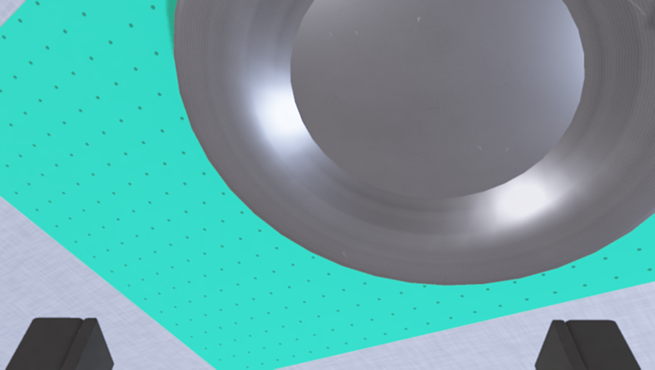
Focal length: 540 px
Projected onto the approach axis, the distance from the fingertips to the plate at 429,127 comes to 12.1 centimetres.
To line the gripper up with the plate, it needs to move 4.1 centimetres right.
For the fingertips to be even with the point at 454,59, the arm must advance 11.8 centimetres.
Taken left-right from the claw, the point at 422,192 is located 4.2 centimetres right.
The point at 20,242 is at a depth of 33.0 centimetres.
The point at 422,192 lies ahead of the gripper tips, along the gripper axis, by 12.3 centimetres.
